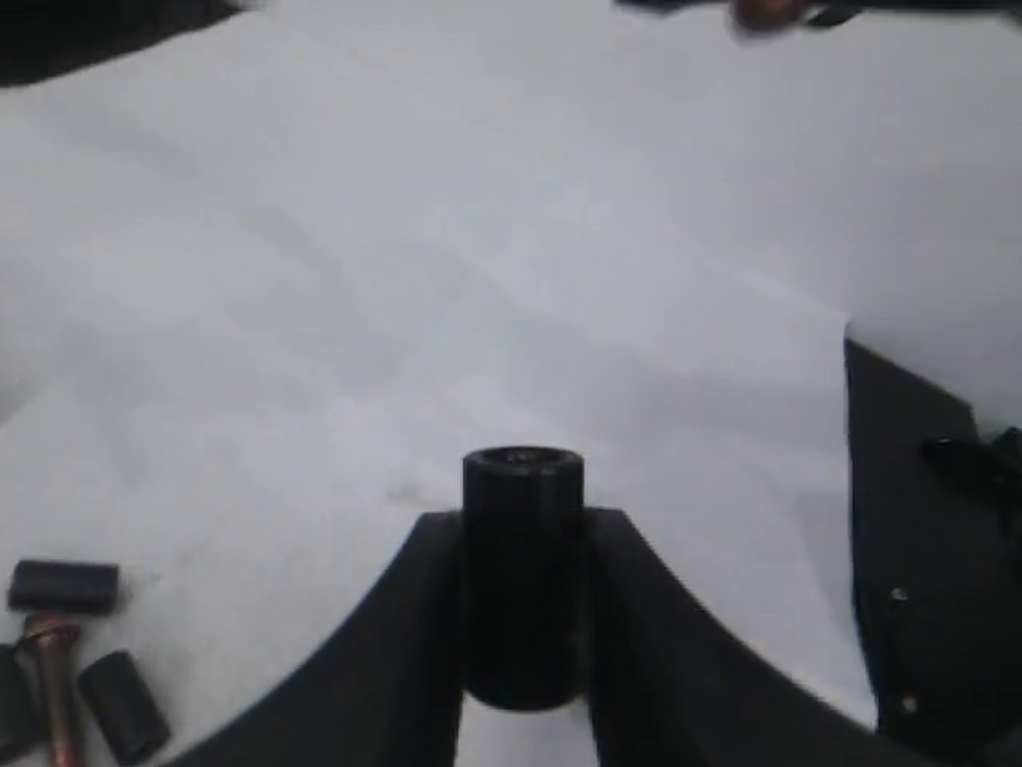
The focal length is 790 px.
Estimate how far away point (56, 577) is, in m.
0.285
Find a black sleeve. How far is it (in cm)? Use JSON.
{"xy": [524, 608], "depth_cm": 10.4}
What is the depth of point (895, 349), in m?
0.668
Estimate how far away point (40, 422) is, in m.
0.341
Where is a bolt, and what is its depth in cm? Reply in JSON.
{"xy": [56, 686], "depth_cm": 26.4}
